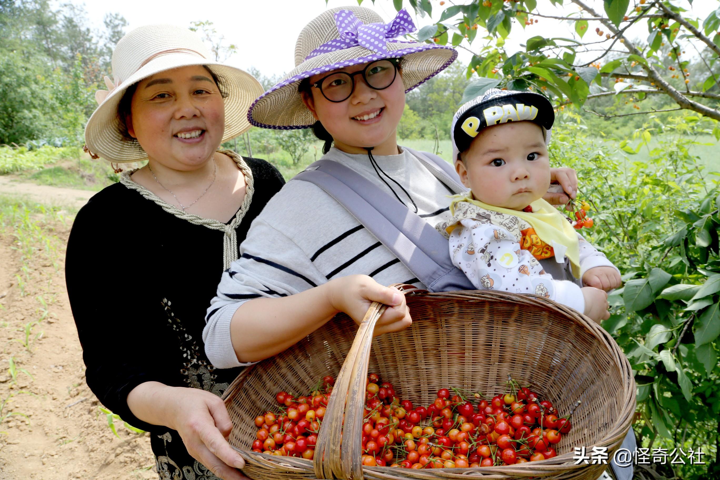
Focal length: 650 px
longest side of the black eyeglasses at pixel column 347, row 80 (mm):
128
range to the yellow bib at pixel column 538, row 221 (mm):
1036
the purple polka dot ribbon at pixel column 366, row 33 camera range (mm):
1018
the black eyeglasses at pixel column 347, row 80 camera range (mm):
1013
